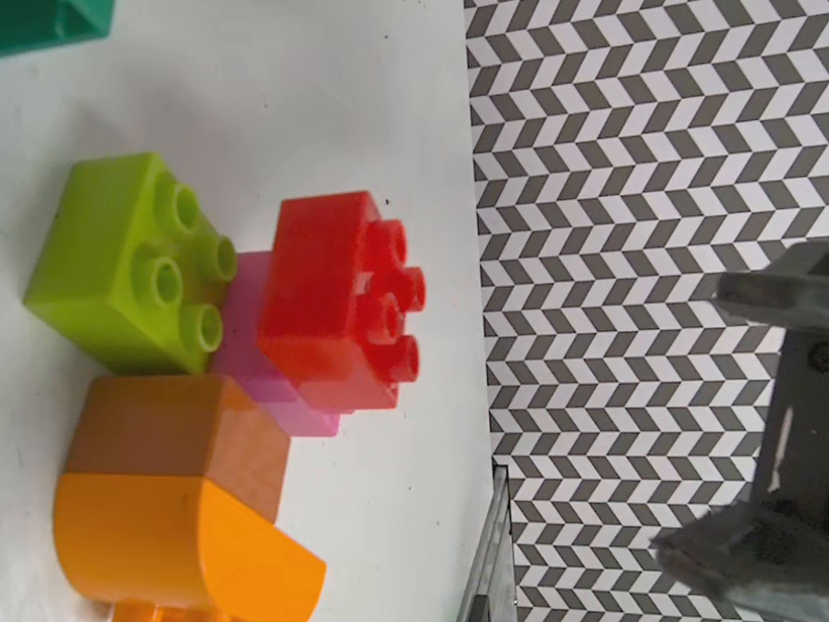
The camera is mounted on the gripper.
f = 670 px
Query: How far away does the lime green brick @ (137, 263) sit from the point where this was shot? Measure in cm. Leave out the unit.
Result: 12.7
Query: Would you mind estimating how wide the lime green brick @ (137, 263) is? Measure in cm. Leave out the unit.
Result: 3.7
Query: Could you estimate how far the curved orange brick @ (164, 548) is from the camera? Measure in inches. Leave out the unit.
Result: 5.0
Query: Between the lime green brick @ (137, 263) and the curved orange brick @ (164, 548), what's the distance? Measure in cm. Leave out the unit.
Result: 5.0
